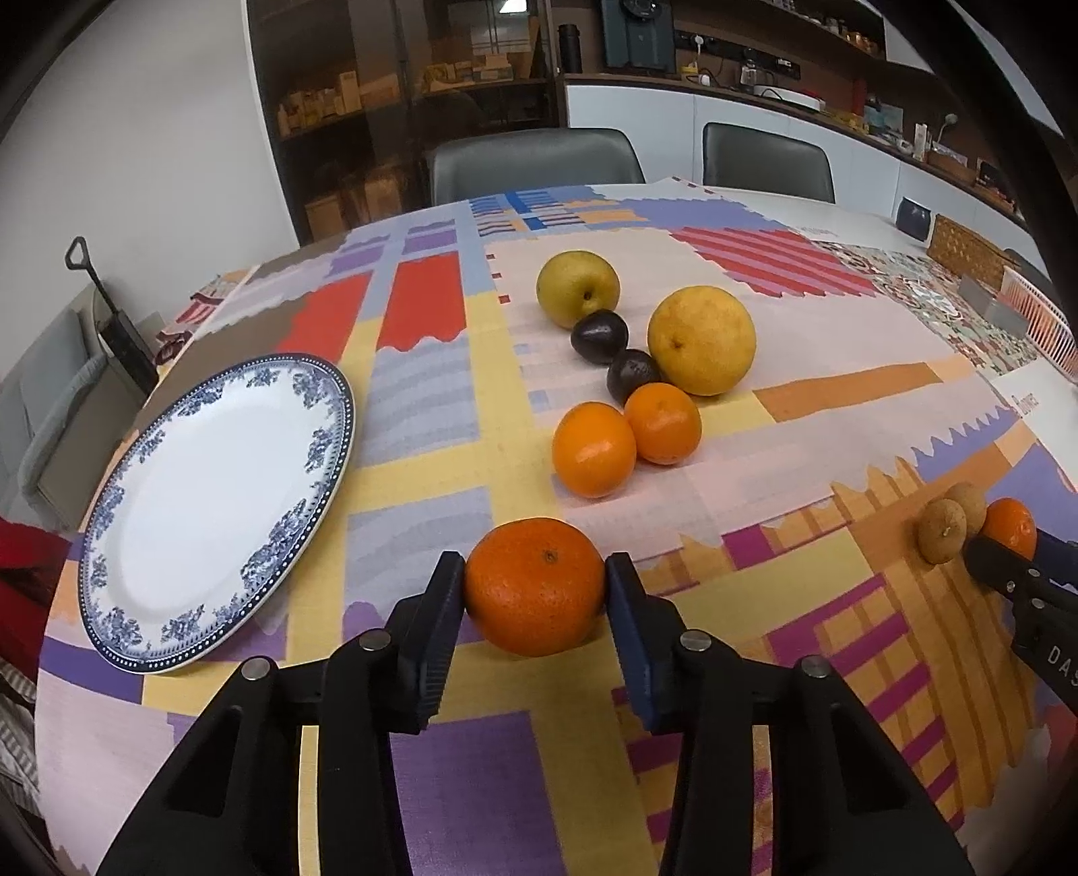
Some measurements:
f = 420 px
Can you measure the orange @ x=533, y=576 to the plate @ x=222, y=490? 6.8 inches
is the orange @ x=533, y=576 over 0.8 inches wide yes
Range to the big yellow fruit @ x=701, y=333? 6.1 inches
